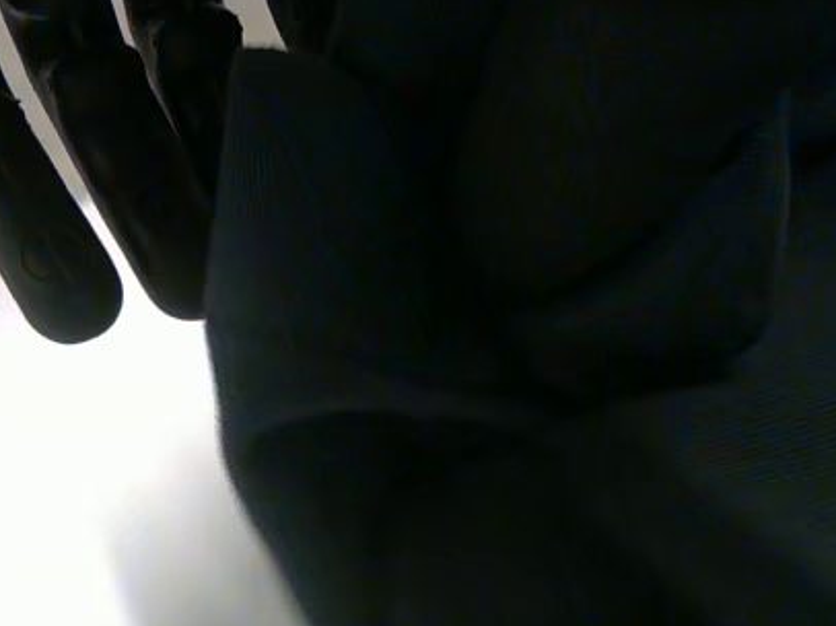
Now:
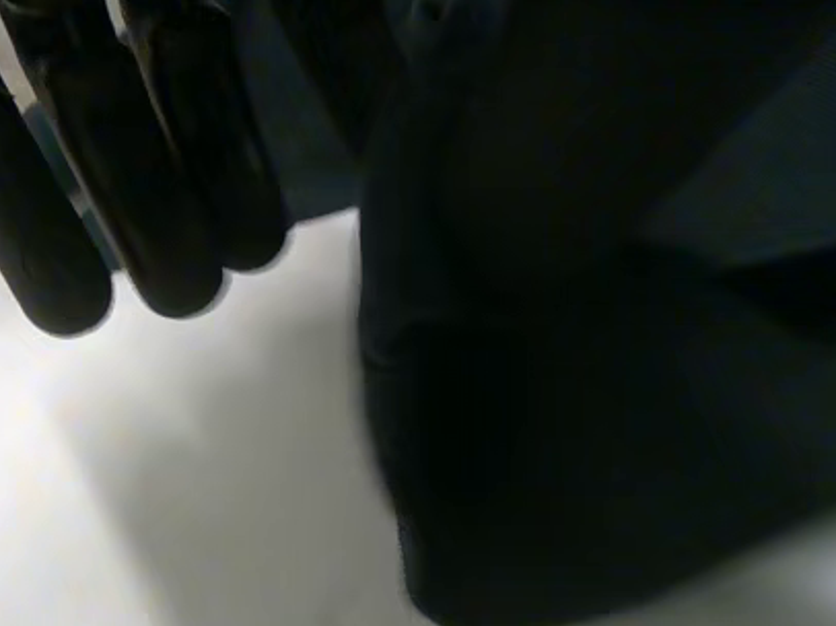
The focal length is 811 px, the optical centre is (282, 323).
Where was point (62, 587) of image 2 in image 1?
[246, 621]
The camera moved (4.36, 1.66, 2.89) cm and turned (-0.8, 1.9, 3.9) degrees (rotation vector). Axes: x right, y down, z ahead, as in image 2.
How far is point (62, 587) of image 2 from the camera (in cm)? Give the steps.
Same point in image 1: (246, 621)
Lens distortion: small
With the camera's turn undone = (246, 621) rotated by (0.8, -1.9, -3.9) degrees = (239, 611)
Shift in x = 239 - 62 = 177 px
Pixels from centre = 239 - 282 = -43 px
Depth = (focal length · move right - pixels from centre · move ahead) / shift = (811 · 4.36 - (-43) · 2.89) / 177 = (3535.96 - (-124.27)) / 177 = 3660.23 / 177 = 20.7 cm
